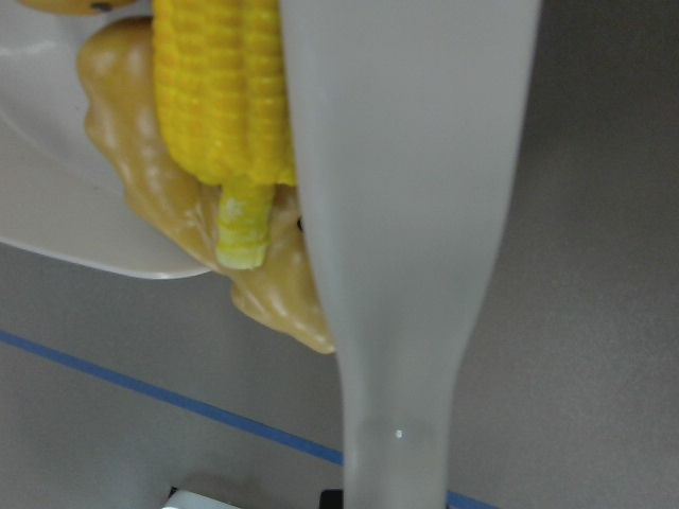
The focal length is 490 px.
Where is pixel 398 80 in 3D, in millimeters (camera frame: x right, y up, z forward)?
(11, 32, 91)

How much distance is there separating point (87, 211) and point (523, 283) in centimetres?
17.0

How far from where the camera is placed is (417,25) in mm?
88

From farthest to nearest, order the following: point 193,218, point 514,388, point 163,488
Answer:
1. point 163,488
2. point 514,388
3. point 193,218

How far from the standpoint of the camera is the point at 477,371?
0.634 feet

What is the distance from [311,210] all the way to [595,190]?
9.3cm

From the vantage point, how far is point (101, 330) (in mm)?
266

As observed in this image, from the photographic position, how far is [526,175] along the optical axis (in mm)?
151

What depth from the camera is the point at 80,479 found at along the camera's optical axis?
36.6cm

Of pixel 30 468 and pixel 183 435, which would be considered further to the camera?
pixel 30 468

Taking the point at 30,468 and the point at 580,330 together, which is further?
the point at 30,468

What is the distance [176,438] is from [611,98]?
0.279 m

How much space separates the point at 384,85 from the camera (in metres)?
0.091

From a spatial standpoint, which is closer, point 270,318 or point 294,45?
point 294,45

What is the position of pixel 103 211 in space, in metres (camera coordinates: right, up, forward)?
(-0.097, 0.017, 0.201)

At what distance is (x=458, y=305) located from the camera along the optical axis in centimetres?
10.7

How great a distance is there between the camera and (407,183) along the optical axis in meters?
0.097

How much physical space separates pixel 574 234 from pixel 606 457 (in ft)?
0.324

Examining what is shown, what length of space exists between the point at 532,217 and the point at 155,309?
7.03 inches

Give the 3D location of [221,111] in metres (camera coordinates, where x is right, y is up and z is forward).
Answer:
(-0.027, 0.032, 0.110)

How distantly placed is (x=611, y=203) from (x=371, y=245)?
87 mm

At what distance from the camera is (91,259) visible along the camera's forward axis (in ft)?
0.592

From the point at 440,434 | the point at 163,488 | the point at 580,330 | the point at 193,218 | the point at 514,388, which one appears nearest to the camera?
the point at 440,434
